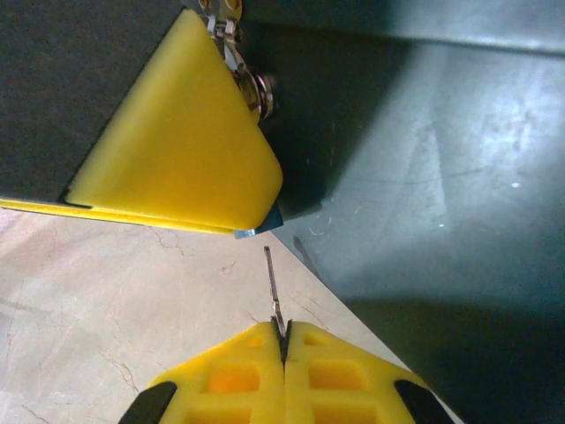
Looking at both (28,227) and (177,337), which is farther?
(28,227)

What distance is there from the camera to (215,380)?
7.2cm

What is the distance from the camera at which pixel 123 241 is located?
0.826 feet

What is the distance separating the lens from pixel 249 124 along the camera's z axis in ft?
0.22

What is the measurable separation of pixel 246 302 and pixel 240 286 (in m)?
0.01

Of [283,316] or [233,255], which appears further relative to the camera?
[233,255]

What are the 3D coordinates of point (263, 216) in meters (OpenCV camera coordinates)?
(-0.003, 0.001, 0.078)

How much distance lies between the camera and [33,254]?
1.027 ft

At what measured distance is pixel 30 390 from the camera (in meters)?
0.20

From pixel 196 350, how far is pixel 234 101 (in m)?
0.14

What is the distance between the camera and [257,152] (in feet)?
0.23

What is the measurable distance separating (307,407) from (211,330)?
0.387 feet

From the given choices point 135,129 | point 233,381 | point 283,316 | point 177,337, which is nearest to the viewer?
point 135,129

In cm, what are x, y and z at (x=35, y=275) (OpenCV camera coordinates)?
(-20.3, 5.2, 28.8)

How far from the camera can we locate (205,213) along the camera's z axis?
0.219 ft

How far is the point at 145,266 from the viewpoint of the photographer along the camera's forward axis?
0.22 metres

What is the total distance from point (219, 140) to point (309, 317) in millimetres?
104

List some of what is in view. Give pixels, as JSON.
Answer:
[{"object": "thin pale silver metal key", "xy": [272, 286]}, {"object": "tiny blue padlock", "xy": [257, 231]}]
